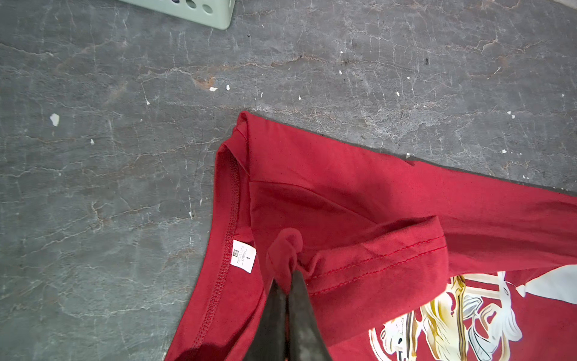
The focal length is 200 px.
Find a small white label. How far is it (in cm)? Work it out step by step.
Location: (243, 257)
Opposite edges: (232, 253), (254, 259)
Apparent size = √((254 - 232)² + (259 - 253)²) = 23 px
Real size ≈ 1.9 cm
Depth = focal length × real size / apparent size = 200 × 1.9 / 23 = 16.5 cm
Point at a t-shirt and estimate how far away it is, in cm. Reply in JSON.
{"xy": [459, 245], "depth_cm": 21.3}
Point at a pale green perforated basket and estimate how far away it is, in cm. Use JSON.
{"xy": [211, 13], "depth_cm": 19.0}
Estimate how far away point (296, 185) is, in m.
0.188
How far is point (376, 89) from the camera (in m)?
0.232
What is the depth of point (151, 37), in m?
0.195
